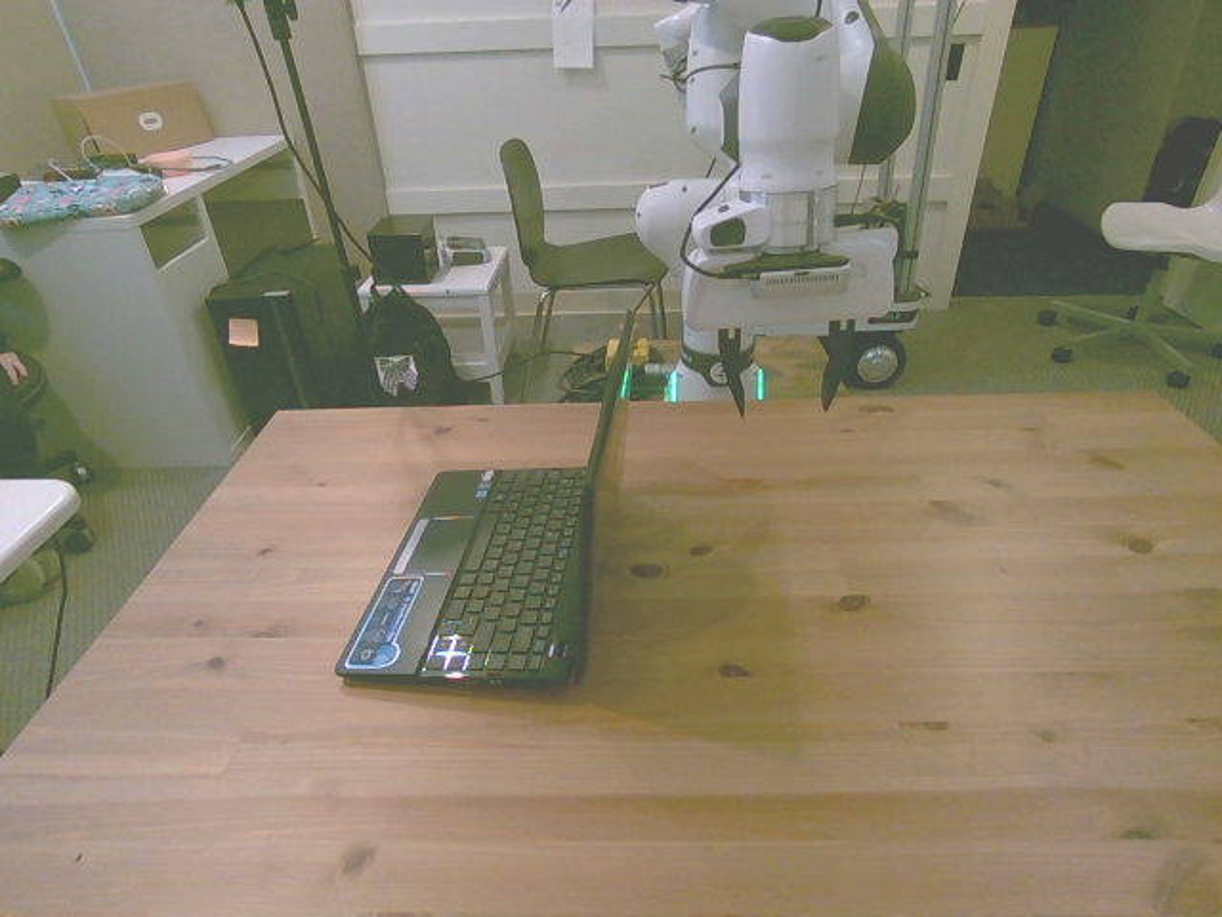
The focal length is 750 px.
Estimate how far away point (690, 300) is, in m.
0.702
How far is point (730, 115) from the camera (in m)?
0.674
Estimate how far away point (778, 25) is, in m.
0.600
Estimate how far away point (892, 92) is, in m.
0.670
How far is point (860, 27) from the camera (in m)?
0.721
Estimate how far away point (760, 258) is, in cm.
68.5
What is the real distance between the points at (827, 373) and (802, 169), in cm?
20.4
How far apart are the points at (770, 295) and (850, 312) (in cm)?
7.9
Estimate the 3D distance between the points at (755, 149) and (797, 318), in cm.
15.9
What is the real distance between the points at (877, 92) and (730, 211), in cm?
16.6
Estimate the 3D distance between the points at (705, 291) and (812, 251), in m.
0.101
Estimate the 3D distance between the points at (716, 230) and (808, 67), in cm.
14.2
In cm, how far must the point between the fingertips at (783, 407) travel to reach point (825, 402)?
4.2
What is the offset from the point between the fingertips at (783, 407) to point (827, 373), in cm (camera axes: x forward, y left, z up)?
-3.1, -3.7, 3.2
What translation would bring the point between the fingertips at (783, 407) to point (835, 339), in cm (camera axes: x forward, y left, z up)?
-4.8, -3.9, 6.3
